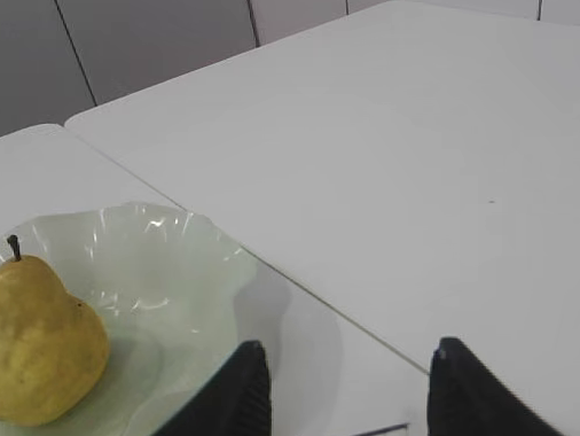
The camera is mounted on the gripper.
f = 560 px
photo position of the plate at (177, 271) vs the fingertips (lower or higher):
Higher.
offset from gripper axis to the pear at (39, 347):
Left: 6.1 inches / down: 3.8 inches.
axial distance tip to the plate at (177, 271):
9.4 inches.
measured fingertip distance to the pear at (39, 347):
9.2 inches.
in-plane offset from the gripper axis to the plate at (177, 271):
Left: 4.3 inches / down: 4.1 inches.
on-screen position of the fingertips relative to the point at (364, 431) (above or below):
Above.
